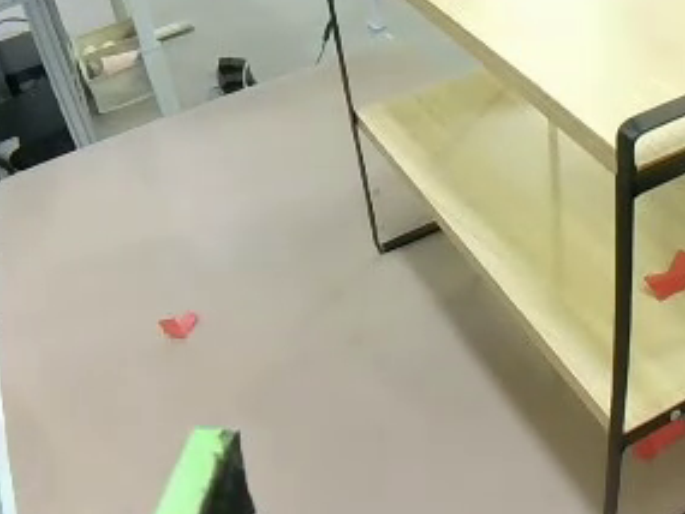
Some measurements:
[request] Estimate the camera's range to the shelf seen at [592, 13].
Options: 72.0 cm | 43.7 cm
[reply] 43.7 cm
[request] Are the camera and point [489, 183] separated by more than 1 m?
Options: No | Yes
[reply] No
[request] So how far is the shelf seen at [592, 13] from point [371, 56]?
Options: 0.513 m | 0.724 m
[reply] 0.724 m
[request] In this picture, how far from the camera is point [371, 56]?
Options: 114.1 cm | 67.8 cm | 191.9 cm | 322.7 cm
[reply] 114.1 cm
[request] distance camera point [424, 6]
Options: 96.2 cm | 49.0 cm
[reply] 49.0 cm
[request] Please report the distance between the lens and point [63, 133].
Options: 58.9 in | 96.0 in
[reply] 96.0 in
